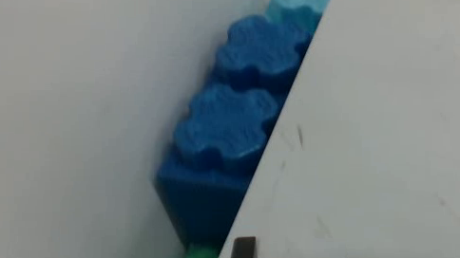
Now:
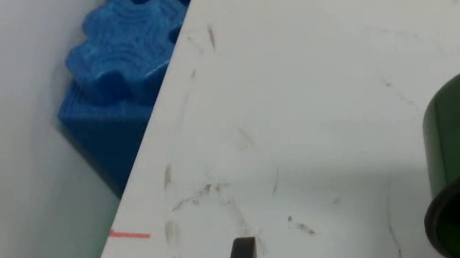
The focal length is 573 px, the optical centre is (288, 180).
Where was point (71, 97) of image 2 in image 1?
[170, 160]
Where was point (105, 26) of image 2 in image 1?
[209, 107]
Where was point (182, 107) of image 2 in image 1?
[271, 191]
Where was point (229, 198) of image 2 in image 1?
out of view
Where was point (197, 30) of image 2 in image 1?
[288, 128]
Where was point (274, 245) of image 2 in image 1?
out of view
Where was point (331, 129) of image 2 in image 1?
[392, 232]
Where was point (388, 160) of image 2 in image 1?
out of view
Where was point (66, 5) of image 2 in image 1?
[177, 83]
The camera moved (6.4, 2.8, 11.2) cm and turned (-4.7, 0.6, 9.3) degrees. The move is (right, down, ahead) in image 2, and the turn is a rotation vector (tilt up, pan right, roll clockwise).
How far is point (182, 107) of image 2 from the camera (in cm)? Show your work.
In image 1: (271, 191)
Lens distortion: small
Without the rotation = (271, 191) rotated by (4.7, -0.6, -9.3) degrees = (263, 147)
Shift in x = 263 - 182 = 81 px
Pixels from centre = 263 - 288 = -25 px
Depth = (focal length × move right - pixels from centre × move ahead) / shift = (573 × 6.4 - (-25) × 11.2) / 81 = (3667.2 - (-280)) / 81 = 3947.2 / 81 = 48.7 cm
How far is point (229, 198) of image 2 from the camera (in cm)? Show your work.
In image 1: out of view, so can't triangulate
Depth by eye ≈ 42.1 cm
